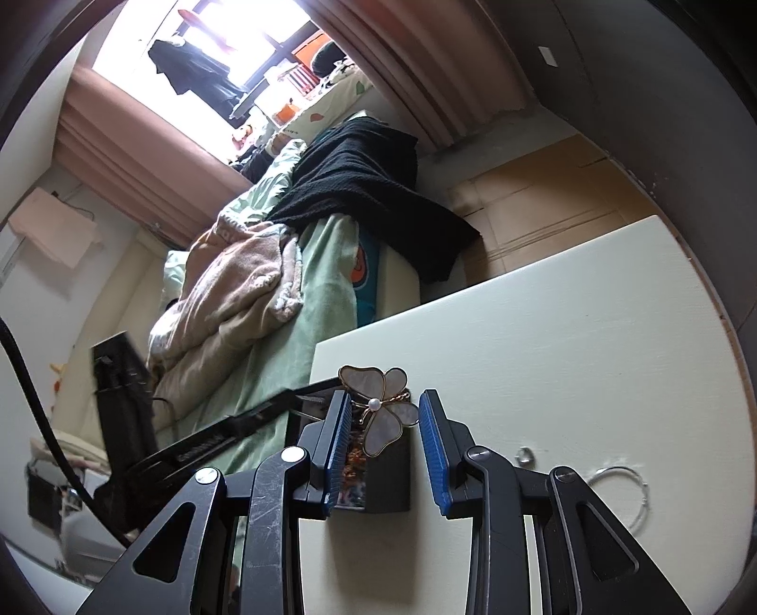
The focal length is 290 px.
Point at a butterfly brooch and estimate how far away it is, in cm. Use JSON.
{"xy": [382, 396], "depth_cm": 12.8}
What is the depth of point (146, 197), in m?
1.41
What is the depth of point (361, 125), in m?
0.91
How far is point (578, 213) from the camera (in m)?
0.69
